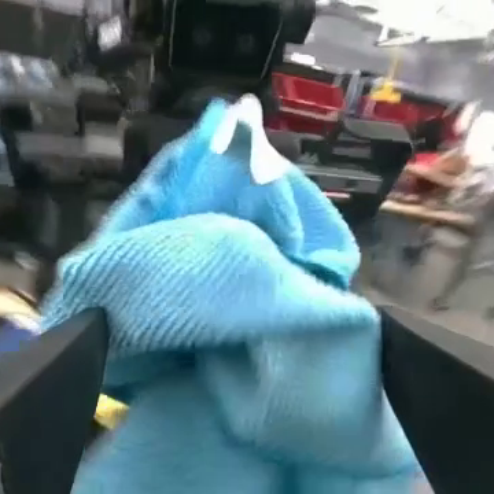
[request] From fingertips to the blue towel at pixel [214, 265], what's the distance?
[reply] roughly 0.021 metres
